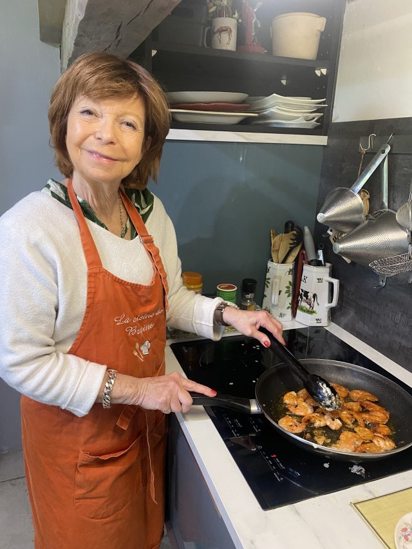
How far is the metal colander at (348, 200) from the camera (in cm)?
122.8
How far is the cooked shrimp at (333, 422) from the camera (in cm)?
97.9
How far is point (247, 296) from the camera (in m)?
1.482
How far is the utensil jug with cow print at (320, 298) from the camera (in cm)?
145.3
